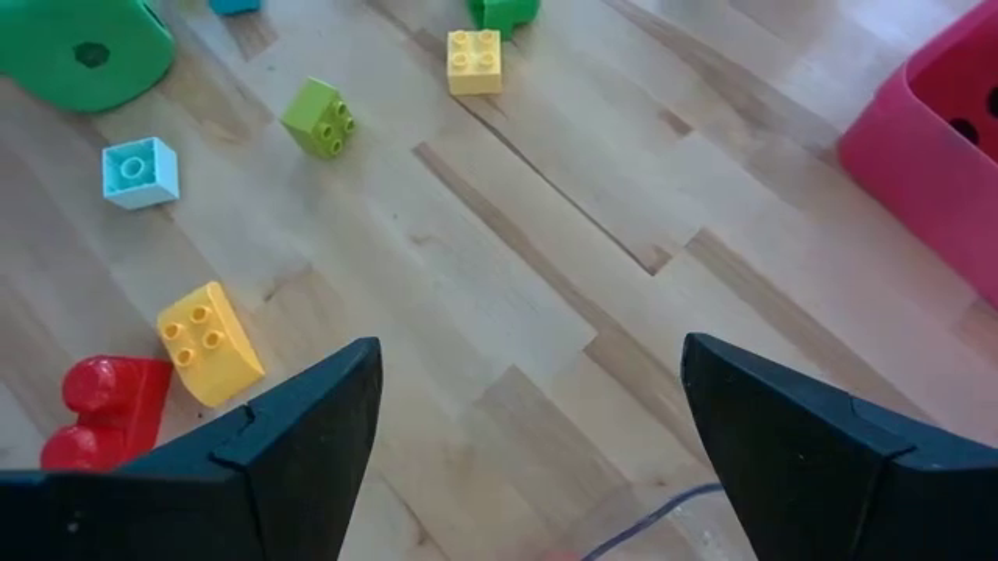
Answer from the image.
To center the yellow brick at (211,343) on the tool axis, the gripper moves 16cm left and 7cm down.
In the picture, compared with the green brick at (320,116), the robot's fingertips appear lower.
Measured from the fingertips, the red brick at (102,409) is 24cm away.
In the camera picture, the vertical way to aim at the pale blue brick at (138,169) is up.
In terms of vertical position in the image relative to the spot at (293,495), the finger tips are further up.
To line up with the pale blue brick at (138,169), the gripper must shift left.
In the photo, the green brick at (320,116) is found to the left of the gripper.
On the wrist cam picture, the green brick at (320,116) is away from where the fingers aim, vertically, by 4cm up.
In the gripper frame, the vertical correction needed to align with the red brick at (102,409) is 9cm down.
